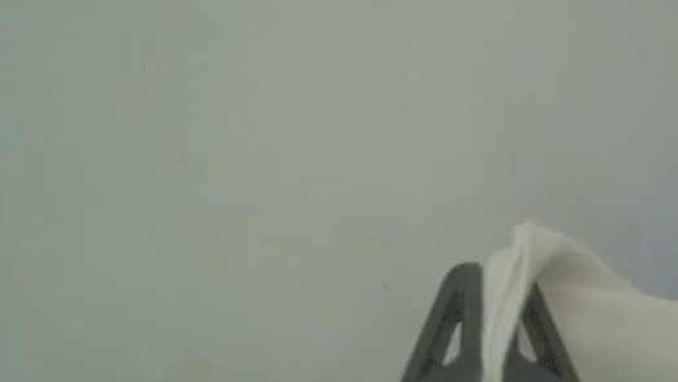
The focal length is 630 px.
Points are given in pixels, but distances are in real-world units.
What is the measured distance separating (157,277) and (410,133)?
0.178 m

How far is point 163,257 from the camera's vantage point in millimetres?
401

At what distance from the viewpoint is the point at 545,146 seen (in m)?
0.323

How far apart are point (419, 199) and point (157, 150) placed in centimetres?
13.7

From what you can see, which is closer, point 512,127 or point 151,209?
point 512,127

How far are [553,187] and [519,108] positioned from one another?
0.051 m

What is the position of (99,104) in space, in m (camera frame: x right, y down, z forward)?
(-0.115, -0.043, 0.356)

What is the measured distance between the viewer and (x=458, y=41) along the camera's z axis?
304 mm

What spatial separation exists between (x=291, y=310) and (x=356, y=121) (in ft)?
0.446

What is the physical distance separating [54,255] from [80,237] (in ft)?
0.074

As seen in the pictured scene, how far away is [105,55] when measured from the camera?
341 millimetres

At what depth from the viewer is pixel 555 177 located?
0.330m

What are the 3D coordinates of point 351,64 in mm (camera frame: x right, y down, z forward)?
(6, -61, 320)

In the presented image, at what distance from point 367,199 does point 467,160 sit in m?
0.060

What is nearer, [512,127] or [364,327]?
[512,127]

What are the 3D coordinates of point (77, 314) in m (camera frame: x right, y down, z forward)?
(-0.153, 0.075, 0.435)

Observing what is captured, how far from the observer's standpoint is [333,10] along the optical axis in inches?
12.13

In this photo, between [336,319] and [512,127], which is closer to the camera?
[512,127]

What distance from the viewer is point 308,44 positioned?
0.319 meters

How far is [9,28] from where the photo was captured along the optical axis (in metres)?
0.344

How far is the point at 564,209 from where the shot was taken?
0.339 m
